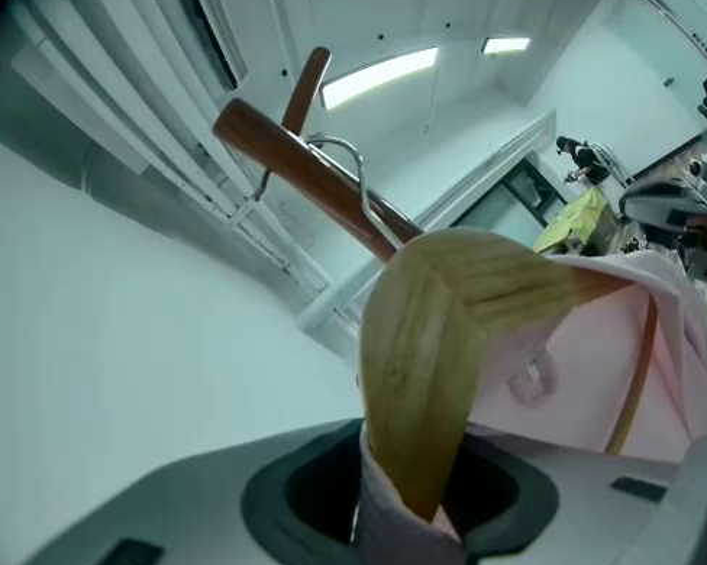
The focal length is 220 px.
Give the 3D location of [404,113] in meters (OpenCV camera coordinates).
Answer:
(0.491, -1.912, 2.142)

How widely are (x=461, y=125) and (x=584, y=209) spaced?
177.9 centimetres

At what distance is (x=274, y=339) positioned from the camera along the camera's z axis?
1.164m

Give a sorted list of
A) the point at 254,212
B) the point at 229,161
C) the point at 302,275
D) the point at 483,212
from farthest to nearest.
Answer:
the point at 483,212 > the point at 302,275 > the point at 254,212 > the point at 229,161

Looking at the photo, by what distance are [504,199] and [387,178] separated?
65.53 inches

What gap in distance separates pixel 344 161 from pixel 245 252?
124.2 centimetres

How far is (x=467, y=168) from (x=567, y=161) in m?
1.911

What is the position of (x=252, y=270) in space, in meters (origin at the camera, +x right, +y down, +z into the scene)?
(-0.836, -0.114, 1.804)

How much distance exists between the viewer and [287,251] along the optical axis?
1.854 meters

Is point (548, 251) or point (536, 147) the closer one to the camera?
point (548, 251)

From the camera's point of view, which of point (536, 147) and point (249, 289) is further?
point (536, 147)

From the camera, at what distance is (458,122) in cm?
231.6

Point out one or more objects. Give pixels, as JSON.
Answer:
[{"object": "shirt", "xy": [597, 381]}, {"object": "hanger", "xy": [431, 367]}, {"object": "hook", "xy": [361, 178]}, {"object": "peg", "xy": [271, 141]}]

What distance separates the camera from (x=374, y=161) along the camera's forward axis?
7.324 feet

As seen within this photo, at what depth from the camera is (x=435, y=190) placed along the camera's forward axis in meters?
2.089

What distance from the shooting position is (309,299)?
1.881 meters

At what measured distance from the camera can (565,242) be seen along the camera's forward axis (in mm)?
1629

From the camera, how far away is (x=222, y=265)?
1332 millimetres
